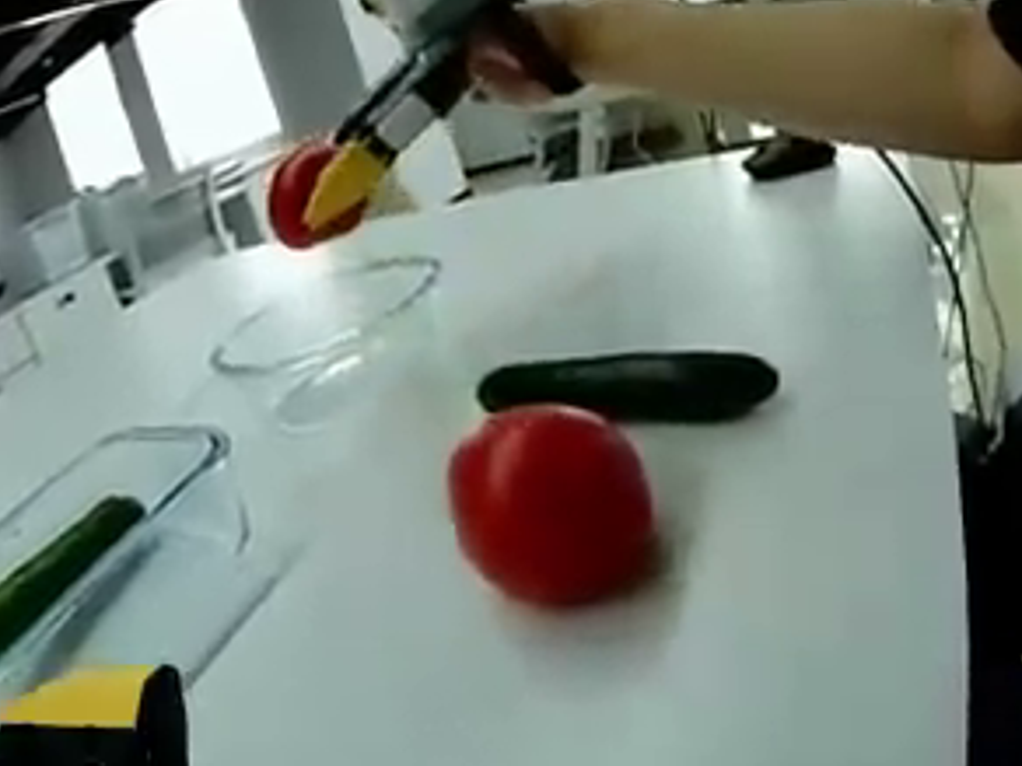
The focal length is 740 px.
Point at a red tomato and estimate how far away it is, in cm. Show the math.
Pixel: (547, 484)
Edge pixels: (527, 406), (576, 603)
Span in pixels = √((576 - 527)² + (603 - 406)²) = 203 px
Actual span ≈ 7.1 cm
Depth = focal length · actual span / span in pixels = 740 · 7.1 / 203 = 25.9 cm
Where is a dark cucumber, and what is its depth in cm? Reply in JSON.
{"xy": [687, 386], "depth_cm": 33.8}
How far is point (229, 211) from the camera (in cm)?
281.0
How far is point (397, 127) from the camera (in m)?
0.40
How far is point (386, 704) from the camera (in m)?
0.23
